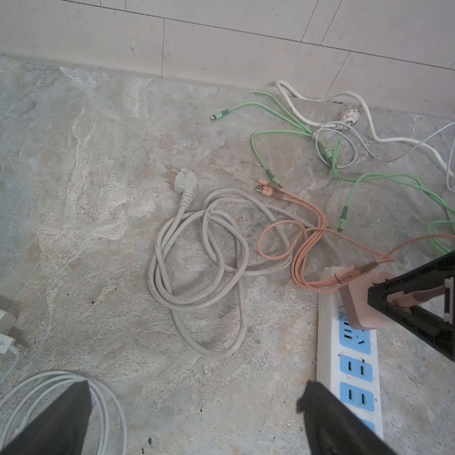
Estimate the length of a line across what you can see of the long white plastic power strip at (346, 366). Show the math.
Real span ≈ 5.8 cm
Edges: (316, 368), (378, 364)
Apparent span = √((378 - 316)² + (368 - 364)²) = 62 px
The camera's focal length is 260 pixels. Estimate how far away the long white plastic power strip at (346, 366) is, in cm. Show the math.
Depth = focal length · real span / apparent span = 260 · 5.8 / 62 = 24.3 cm
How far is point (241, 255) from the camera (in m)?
0.315
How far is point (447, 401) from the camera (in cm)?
27.7
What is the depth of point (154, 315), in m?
0.270
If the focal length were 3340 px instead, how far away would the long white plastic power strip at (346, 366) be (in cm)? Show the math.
Depth = focal length · real span / apparent span = 3340 · 5.8 / 62 = 312.5 cm
